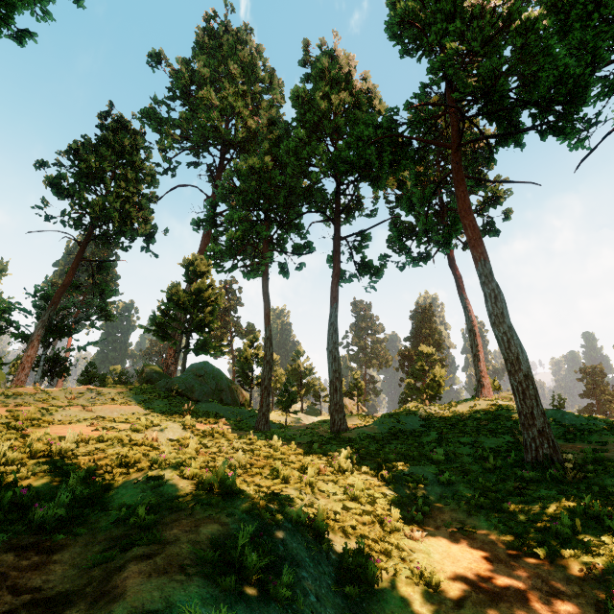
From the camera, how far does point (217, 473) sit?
6215 mm

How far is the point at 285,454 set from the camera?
396 inches

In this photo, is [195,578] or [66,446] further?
[66,446]

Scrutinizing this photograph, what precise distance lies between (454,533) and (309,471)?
361cm

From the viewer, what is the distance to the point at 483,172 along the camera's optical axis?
84.5 ft

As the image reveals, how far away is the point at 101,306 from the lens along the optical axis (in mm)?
30656

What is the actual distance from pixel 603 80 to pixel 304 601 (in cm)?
2700

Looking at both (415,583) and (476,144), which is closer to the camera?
(415,583)

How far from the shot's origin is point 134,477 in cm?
664

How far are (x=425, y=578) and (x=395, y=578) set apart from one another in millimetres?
496

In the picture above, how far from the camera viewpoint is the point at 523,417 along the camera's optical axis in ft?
34.0

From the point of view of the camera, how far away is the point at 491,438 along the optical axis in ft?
42.8

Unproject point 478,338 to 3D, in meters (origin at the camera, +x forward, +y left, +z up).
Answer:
(21.55, -12.02, -2.19)

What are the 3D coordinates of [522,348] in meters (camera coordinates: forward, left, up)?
(10.98, -7.71, -1.49)

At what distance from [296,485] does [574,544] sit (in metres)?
5.72

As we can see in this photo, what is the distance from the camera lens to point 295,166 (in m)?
21.8

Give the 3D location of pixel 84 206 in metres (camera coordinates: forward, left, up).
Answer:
(27.67, 20.02, 9.04)

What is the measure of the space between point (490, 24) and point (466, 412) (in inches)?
809

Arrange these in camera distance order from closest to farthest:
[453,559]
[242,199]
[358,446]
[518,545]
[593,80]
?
[453,559]
[518,545]
[358,446]
[593,80]
[242,199]

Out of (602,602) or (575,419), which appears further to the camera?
(575,419)

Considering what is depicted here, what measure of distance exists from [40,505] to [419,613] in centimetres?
630

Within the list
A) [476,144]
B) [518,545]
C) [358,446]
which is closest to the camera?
[518,545]

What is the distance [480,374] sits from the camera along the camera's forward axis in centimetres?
2075
